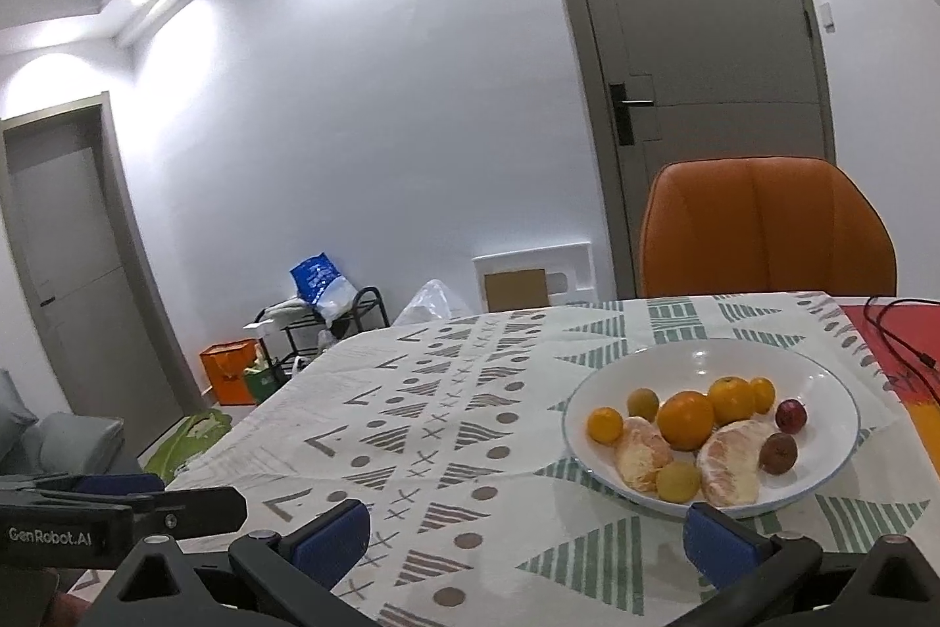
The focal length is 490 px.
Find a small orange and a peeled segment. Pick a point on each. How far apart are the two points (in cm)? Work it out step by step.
Small orange: pixel (687, 417), depth ≈ 31.3 cm
Peeled segment: pixel (727, 462), depth ≈ 28.2 cm
Offset in the image plane ≈ 3.1 cm
Depth offset = 31.3 - 28.2 = 3.1 cm
Distance = √(offset in the image plane² + depth offset²) = √(3.1² + 3.1²) = 4.4 cm
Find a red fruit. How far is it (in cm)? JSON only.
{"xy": [792, 417], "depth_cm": 30.5}
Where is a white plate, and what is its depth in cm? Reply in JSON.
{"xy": [668, 370], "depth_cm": 38.9}
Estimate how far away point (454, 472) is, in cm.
36.8
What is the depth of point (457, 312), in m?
1.815
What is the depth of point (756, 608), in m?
0.063
